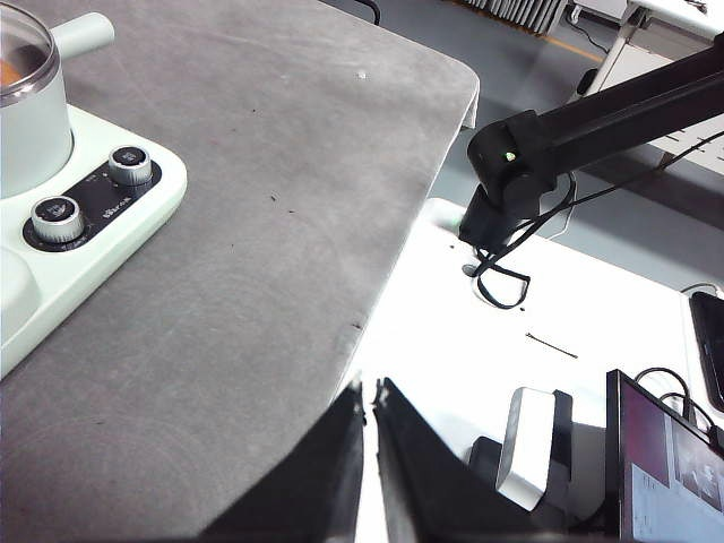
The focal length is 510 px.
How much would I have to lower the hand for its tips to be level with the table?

I'd estimate 28.2 cm.

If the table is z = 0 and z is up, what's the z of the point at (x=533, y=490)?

Its height is 10.5 cm.

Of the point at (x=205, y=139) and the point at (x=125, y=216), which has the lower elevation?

The point at (x=205, y=139) is lower.

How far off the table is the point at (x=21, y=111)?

Its height is 13.0 cm.

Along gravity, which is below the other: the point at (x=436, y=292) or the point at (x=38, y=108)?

The point at (x=436, y=292) is lower.

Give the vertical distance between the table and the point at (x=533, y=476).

It's 11.0 cm up.

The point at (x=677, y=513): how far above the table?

Its height is 6.1 cm.

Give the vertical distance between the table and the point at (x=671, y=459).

Its height is 6.4 cm.

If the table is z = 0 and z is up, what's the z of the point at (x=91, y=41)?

It's 11.1 cm up.

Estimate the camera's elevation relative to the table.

It's 39.0 cm up.

